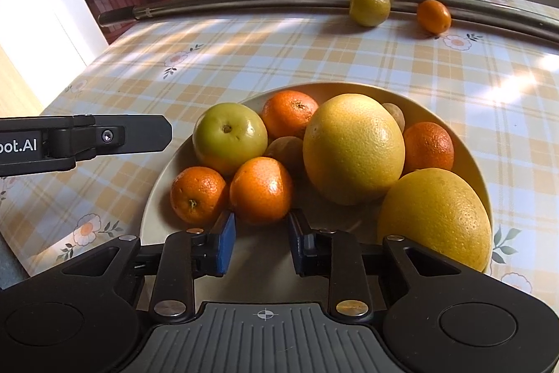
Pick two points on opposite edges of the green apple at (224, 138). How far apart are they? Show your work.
Physical size ≈ 4.7 cm
Endpoints: (197, 158), (258, 115)
Apparent size = √((258 − 197)² + (158 − 115)²) = 75 px
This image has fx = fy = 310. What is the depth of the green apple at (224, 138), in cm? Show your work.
Depth = focal length × physical size / apparent size = 310 × 4.7 / 75 = 19.4 cm
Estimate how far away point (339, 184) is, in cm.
15.0
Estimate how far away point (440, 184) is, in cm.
11.8
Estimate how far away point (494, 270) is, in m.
0.13
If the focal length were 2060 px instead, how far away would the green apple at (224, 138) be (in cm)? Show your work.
Depth = focal length × physical size / apparent size = 2060 × 4.7 / 75 = 129.1 cm
